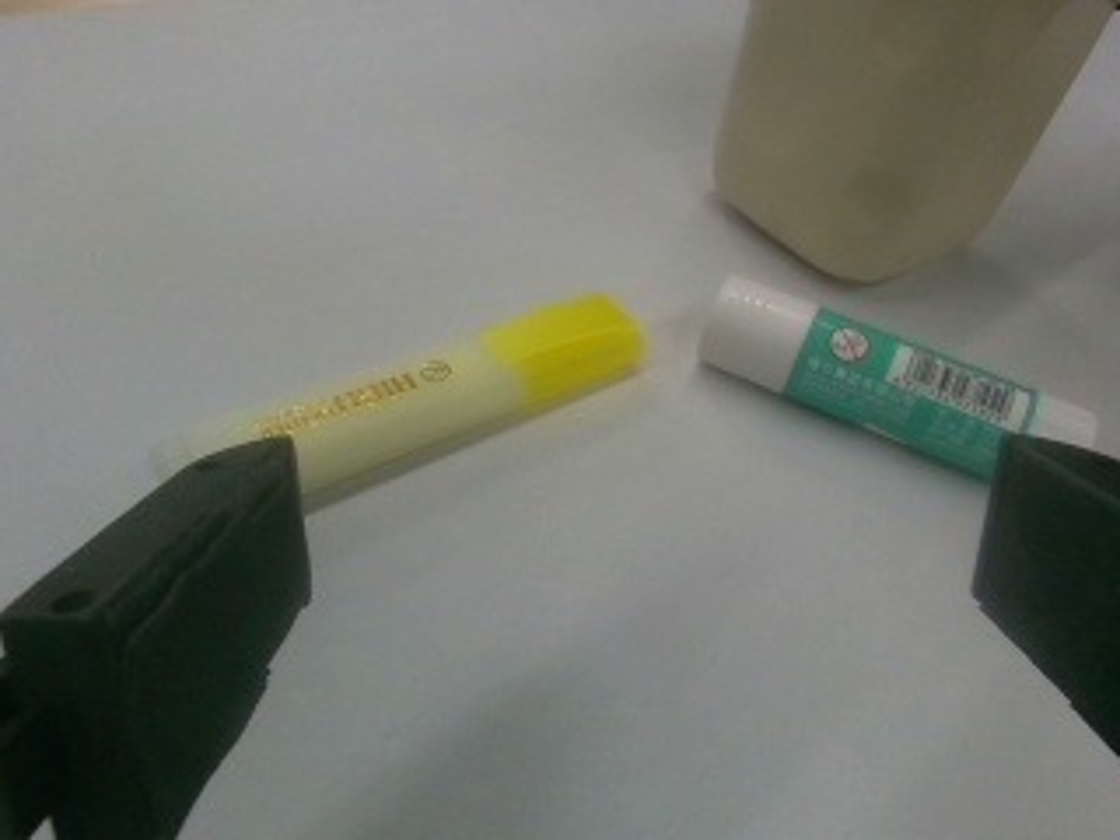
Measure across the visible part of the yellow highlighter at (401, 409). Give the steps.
Physical size ≈ 2.0 cm
Endpoints: (388, 370), (415, 450)
Apparent size = sqrt((415 - 388)^2 + (450 - 370)^2) = 84 px
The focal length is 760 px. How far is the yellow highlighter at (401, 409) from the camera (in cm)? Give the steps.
Distance from the camera = focal length * physical size / apparent size = 760 * 2.0 / 84 = 18.1 cm
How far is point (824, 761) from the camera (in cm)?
14.4
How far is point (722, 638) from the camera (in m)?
0.16
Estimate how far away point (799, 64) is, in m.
0.22
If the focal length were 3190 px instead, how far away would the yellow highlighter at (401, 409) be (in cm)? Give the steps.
Distance from the camera = focal length * physical size / apparent size = 3190 * 2.0 / 84 = 76.0 cm
